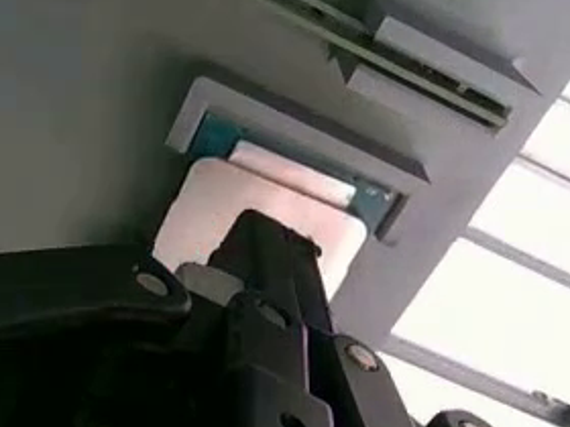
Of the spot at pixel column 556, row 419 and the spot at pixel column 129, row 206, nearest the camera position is the spot at pixel column 129, row 206.
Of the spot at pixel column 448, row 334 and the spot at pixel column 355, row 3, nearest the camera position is the spot at pixel column 355, row 3.
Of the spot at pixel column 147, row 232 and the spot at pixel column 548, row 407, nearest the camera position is the spot at pixel column 147, row 232.
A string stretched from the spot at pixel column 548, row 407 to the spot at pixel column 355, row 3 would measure 0.13 meters.
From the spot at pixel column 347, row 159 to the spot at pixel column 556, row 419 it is 0.11 meters.
